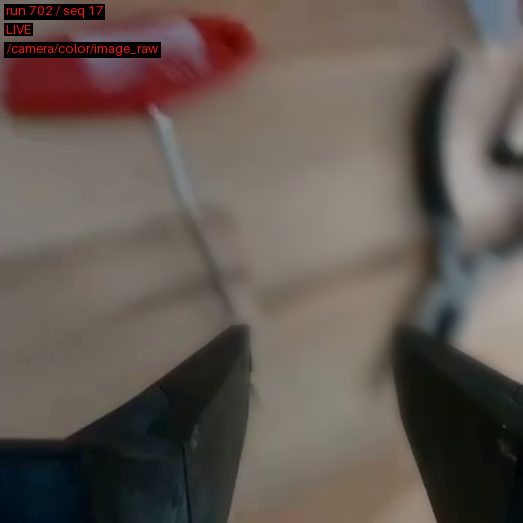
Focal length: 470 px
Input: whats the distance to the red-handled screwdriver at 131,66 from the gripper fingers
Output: Approximately 100 mm.
